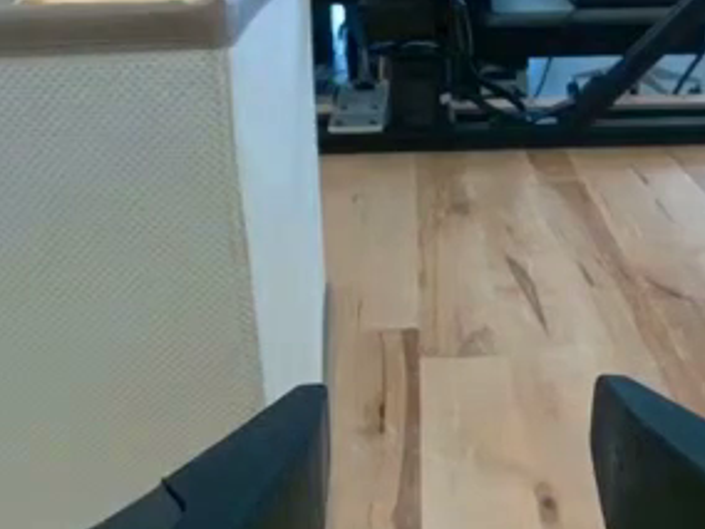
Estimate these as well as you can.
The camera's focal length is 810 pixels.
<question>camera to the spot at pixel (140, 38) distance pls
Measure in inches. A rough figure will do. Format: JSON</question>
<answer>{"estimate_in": 7}</answer>
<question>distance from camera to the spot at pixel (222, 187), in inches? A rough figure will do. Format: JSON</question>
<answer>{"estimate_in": 7}</answer>
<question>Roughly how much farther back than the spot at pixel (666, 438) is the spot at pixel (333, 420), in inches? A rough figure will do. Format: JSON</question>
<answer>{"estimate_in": 11}</answer>
